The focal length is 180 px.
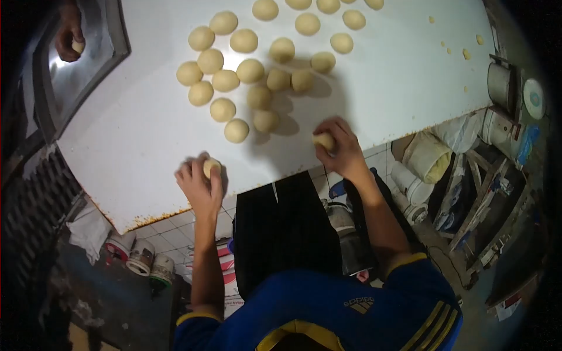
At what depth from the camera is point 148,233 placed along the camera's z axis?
1480 millimetres

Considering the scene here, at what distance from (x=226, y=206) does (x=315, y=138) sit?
1245mm

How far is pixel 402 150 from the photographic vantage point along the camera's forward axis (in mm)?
1186

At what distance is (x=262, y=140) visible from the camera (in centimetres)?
38.9

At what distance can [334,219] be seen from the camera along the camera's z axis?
4.761ft

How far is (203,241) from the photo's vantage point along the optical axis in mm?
364

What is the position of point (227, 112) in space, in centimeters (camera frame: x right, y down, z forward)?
(-10.1, -12.5, 31.8)

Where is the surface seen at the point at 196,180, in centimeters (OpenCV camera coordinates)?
(-17.1, 0.5, 34.7)

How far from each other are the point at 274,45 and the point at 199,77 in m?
0.149

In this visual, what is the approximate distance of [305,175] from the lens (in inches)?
31.34

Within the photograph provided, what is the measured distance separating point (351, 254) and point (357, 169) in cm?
109.5

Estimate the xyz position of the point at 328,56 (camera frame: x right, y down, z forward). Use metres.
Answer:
(0.089, -0.228, 0.279)

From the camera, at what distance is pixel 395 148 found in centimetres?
129.4

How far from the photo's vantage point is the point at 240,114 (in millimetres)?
357

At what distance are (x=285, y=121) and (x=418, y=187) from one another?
4.640ft

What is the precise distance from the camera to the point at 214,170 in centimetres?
37.3

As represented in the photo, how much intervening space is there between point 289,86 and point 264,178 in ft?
0.731
